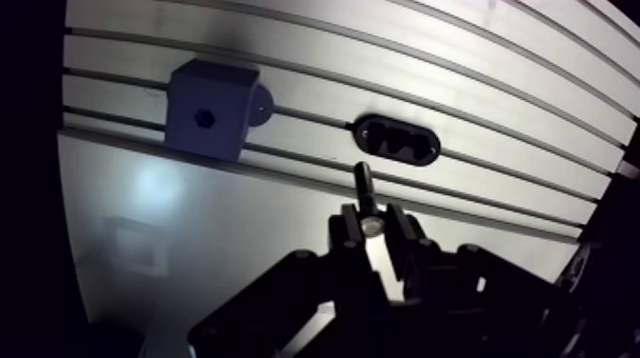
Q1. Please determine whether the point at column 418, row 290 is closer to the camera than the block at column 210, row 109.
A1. yes

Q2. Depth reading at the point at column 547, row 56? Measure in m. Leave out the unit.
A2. 0.351

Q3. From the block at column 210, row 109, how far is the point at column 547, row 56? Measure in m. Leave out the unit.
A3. 0.387

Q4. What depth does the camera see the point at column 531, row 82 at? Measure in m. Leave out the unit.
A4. 0.367

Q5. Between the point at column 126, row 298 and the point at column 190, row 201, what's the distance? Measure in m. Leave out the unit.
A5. 0.238

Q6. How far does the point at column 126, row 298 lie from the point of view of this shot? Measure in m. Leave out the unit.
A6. 0.517

